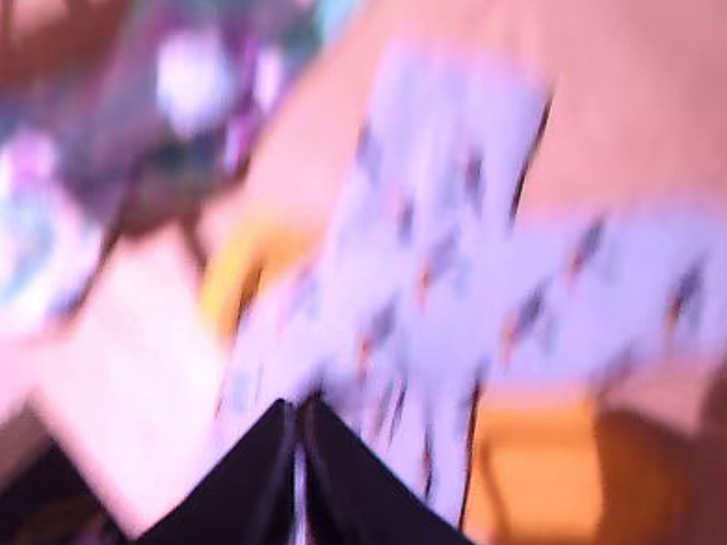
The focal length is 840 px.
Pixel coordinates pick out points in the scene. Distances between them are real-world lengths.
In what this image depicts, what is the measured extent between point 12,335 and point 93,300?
0.146ft

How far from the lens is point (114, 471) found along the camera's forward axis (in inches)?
15.16

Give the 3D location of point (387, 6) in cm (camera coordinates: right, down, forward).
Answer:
(1.2, -13.0, 41.0)

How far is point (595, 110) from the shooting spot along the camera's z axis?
15.47 inches

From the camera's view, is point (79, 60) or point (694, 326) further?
point (79, 60)

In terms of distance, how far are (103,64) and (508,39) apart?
0.20 m

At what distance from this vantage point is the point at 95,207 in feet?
1.26

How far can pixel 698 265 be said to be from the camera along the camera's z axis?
1.171 feet

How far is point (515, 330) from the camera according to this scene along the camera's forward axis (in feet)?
1.14

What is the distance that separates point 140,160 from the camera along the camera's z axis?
1.261ft

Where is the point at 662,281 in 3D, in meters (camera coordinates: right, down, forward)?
(0.120, 0.004, 0.355)

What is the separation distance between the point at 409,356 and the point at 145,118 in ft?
0.51

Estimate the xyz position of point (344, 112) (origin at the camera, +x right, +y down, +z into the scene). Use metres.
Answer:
(-0.009, -0.077, 0.404)

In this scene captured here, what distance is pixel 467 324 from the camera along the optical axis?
346 millimetres

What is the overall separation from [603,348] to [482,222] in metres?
0.07

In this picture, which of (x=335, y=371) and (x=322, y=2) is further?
(x=322, y=2)

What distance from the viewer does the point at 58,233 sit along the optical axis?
1.282ft

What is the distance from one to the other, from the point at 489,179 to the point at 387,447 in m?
0.13

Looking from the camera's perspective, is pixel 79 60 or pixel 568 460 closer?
pixel 568 460

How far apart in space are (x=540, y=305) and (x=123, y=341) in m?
0.19

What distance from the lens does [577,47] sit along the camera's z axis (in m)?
0.40
